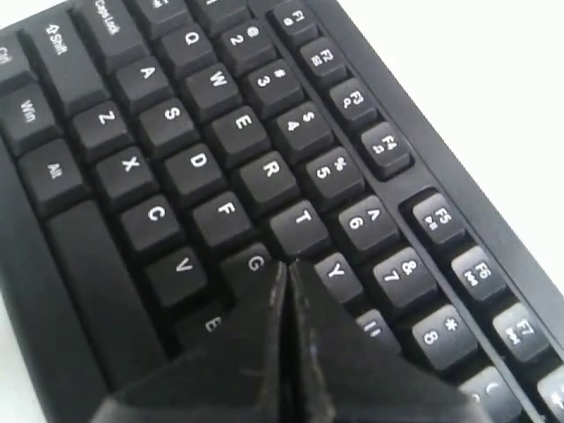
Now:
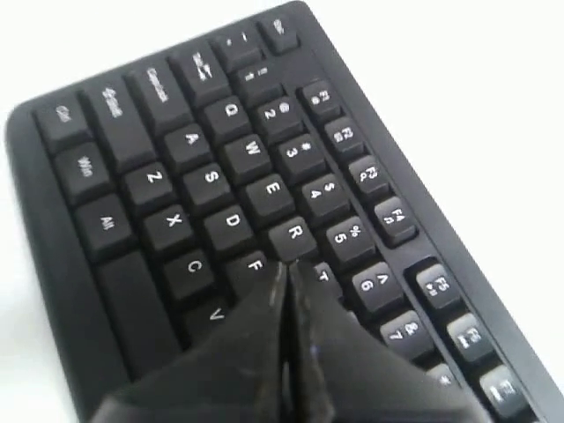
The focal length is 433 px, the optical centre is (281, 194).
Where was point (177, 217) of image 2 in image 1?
[134, 160]
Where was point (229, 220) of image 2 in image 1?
[194, 160]
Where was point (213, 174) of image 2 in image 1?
[174, 111]
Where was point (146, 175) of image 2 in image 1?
[97, 116]
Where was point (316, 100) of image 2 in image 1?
[289, 21]
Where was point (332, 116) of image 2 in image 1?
[308, 38]
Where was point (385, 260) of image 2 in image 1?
[376, 194]
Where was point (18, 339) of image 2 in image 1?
out of view
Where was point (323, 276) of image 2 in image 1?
[305, 215]
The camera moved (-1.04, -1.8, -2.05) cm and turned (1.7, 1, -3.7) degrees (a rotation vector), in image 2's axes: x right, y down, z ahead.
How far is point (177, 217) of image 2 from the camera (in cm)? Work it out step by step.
Same point in image 1: (134, 160)
Lens distortion: small
Corrected for the turn = (134, 160) rotated by (-1.7, -1, 3.7) degrees = (128, 163)
Disparity in y = 163 - 217 = -54 px
Pixels from centre = 163 - 194 = -31 px
Depth = (focal length * move down - pixels from centre * move ahead) / disparity = (433 * (-1.8) - (-31) * (-2.05)) / (-54) = (-779.4 - 63.55) / (-54) = -842.95 / (-54) = 15.6 cm
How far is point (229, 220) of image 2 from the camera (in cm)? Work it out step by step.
Same point in image 1: (194, 160)
Lens distortion: small
Corrected for the turn = (194, 160) rotated by (-1.7, -1, 3.7) degrees = (188, 167)
Disparity in y = 167 - 220 = -53 px
Pixels from centre = 167 - 194 = -27 px
Depth = (focal length * move down - pixels from centre * move ahead) / disparity = (433 * (-1.8) - (-27) * (-2.05)) / (-53) = (-779.4 - 55.35) / (-53) = -834.75 / (-53) = 15.8 cm
